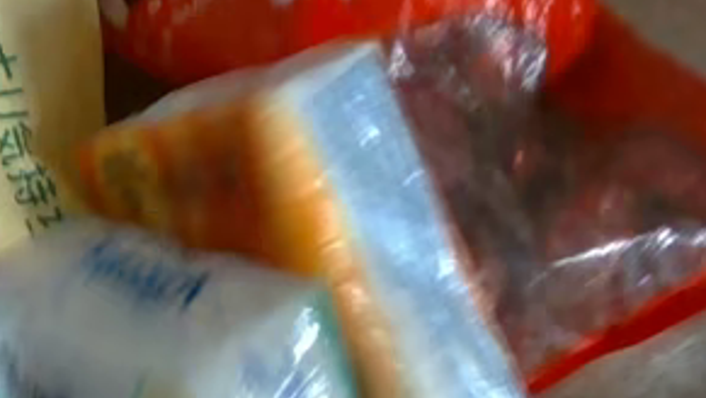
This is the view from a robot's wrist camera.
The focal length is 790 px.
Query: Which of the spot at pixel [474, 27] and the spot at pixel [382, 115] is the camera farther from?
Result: The spot at pixel [474, 27], I'd say.
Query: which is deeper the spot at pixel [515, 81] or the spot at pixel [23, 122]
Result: The spot at pixel [515, 81] is deeper.
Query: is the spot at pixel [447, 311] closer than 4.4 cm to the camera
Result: no
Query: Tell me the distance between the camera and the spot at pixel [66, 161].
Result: Close to 13 cm.
